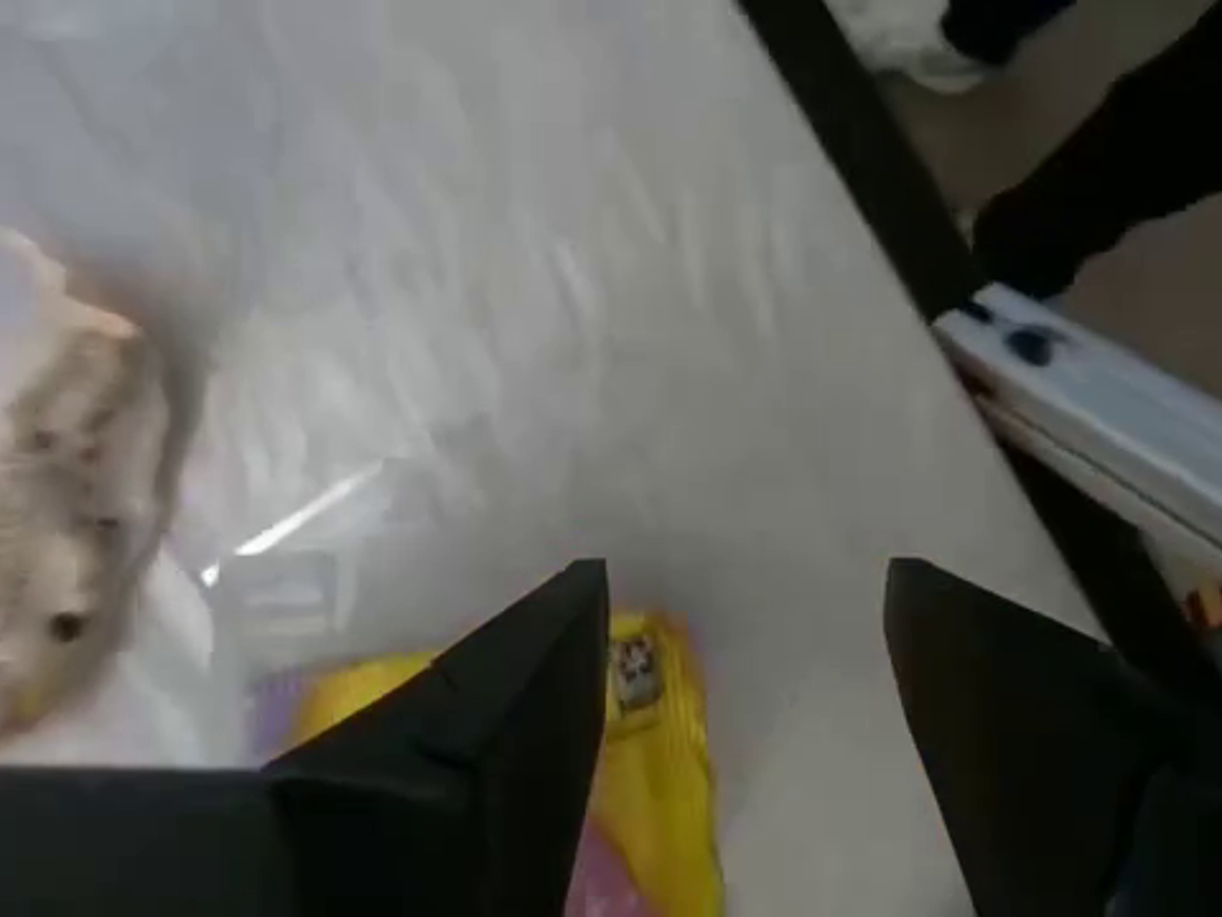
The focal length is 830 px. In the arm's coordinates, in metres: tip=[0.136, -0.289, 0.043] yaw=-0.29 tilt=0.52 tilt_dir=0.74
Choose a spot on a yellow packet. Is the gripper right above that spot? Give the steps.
Yellow packet: at (647, 747)
Going straight down, the gripper lands at: (662, 592)
Error right in the image ≈ -0.004 m
Error up in the image ≈ -0.025 m
Image right, in the arm's axes = (cos(yaw), sin(yaw)) = (cos(-0.29), sin(-0.29)) = (0.958, -0.286)
Image up, in the arm's axes = (-sin(yaw), cos(yaw)) = (0.286, 0.958)
Move = error right * image right + error up * image up = -0.004 * (0.958, -0.286) + (-0.025) * (0.286, 0.958) = (-0.011, -0.023) m
Goal = tip + move = (0.136, -0.289) + (-0.011, -0.023) = (0.125, -0.312) m
Length of the move = sqrt((-0.011)^2 + (-0.023)^2) = 0.025 m
Lined up (within 0.02 m)? 0.025 >= 0.02, so no
